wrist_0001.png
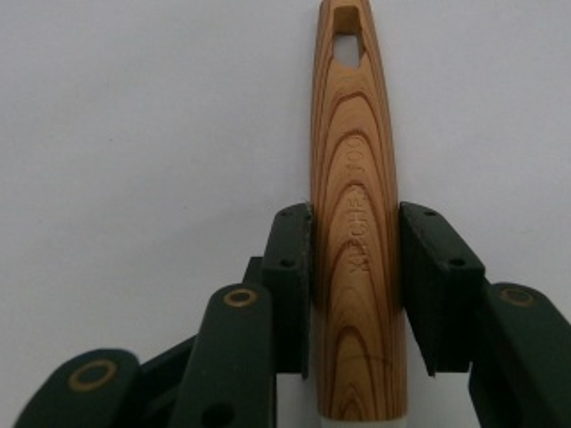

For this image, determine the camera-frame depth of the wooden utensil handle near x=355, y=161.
~9.1 centimeters
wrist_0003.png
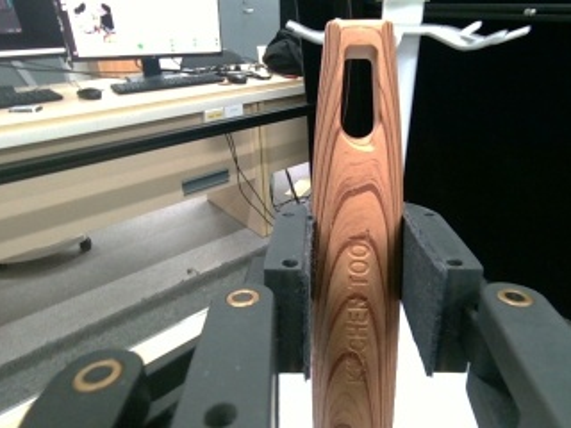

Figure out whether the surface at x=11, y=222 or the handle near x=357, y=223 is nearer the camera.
the handle near x=357, y=223
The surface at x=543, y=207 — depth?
~96.7 centimeters
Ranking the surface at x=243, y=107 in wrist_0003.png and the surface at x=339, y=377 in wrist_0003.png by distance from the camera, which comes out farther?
the surface at x=243, y=107 in wrist_0003.png
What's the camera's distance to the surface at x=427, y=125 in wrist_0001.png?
~11.9 centimeters
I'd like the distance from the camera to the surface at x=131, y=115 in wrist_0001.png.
~12.6 centimeters
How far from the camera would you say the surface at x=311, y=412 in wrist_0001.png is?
~9.9 centimeters
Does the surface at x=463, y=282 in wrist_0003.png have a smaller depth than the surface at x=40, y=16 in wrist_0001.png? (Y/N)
Y
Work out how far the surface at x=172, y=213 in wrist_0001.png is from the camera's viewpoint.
~11.9 centimeters
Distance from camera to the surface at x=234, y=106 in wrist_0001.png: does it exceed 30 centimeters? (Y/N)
N
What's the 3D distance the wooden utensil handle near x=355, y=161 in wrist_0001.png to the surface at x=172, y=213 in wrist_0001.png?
~5.9 centimeters
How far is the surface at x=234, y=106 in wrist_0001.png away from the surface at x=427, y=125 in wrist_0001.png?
~6.1 centimeters
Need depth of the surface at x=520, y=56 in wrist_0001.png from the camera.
~12.2 centimeters
